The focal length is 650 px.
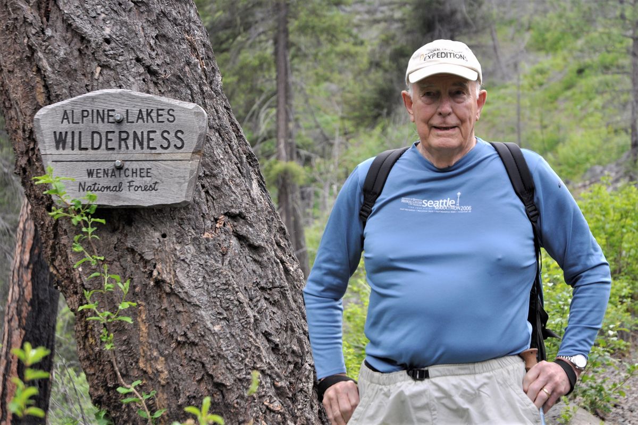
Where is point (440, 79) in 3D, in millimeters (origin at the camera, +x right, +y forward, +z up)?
(450, 2424, 491)

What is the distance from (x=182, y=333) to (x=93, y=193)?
0.71 meters

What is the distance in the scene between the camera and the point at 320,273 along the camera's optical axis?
8.65 feet

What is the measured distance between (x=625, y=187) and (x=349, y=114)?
11396mm

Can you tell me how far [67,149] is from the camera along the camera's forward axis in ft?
9.29

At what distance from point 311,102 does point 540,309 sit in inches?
791

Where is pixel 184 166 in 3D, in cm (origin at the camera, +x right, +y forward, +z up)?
(-59, 284, 20)

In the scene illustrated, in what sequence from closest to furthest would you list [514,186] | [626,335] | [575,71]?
[514,186] → [626,335] → [575,71]

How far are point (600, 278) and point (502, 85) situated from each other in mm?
24689

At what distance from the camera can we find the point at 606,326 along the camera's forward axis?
503 centimetres

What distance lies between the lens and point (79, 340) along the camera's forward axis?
294cm

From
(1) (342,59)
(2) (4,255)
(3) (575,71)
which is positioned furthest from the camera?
(3) (575,71)

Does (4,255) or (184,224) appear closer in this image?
(184,224)

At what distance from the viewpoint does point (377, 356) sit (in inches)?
94.0

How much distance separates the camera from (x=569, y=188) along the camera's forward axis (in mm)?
17047

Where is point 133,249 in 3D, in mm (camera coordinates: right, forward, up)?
(-802, 2836, -162)

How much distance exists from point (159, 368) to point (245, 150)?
1155 mm

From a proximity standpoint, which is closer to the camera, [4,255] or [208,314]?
[208,314]

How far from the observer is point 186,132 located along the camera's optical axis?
2846 mm

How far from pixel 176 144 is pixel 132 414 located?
119 cm

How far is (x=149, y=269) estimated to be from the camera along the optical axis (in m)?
2.81

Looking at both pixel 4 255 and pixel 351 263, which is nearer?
pixel 351 263

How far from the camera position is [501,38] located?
95.2ft
